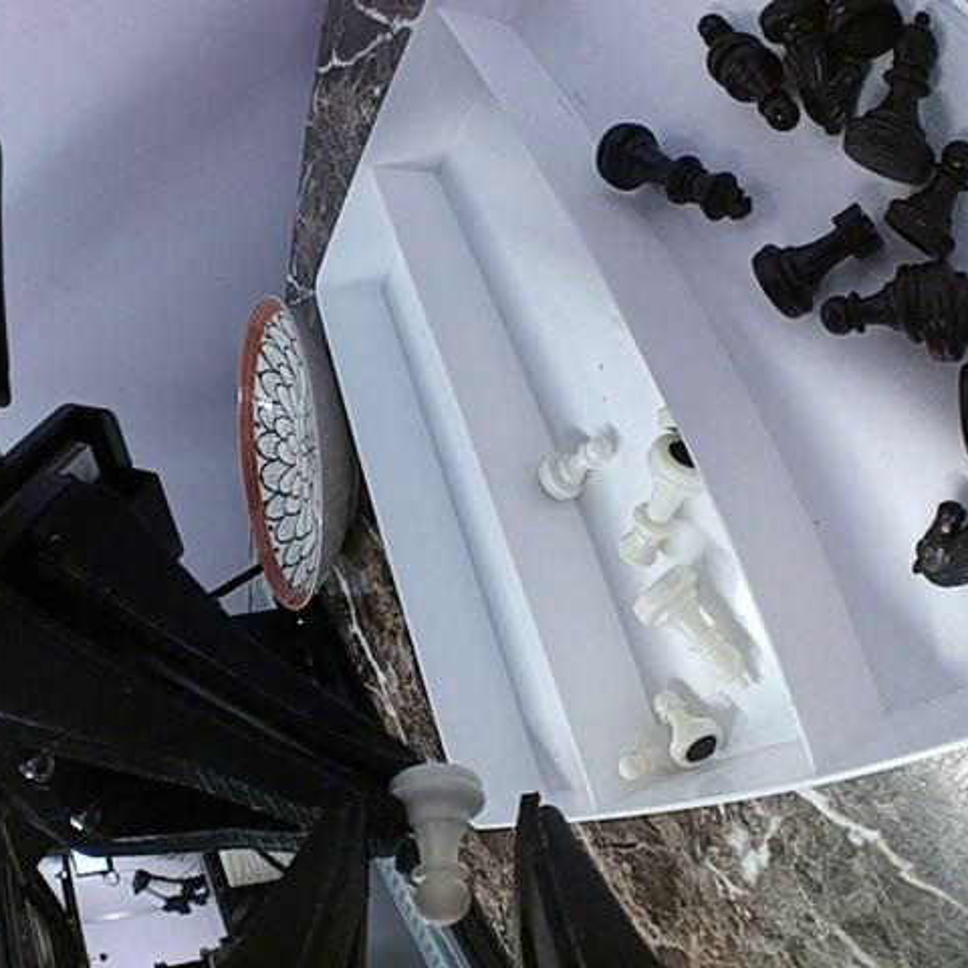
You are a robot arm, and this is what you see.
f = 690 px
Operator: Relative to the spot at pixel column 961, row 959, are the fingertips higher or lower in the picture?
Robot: In the picture, the fingertips appear higher than the spot at pixel column 961, row 959.
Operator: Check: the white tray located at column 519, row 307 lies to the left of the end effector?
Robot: Nope
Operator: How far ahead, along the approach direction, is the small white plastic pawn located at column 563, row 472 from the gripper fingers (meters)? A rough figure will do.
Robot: 0.13 m from the fingertips.
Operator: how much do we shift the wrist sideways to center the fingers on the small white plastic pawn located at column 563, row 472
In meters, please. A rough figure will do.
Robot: 0.04 m to the right.
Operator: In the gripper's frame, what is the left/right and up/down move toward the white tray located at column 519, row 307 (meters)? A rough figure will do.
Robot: The gripper should go 0.03 m to the right and 0.04 m up.
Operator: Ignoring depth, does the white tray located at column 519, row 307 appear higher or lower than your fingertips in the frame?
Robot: The white tray located at column 519, row 307 is higher in the frame.
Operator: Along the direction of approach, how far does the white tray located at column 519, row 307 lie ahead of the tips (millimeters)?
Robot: 187 mm.
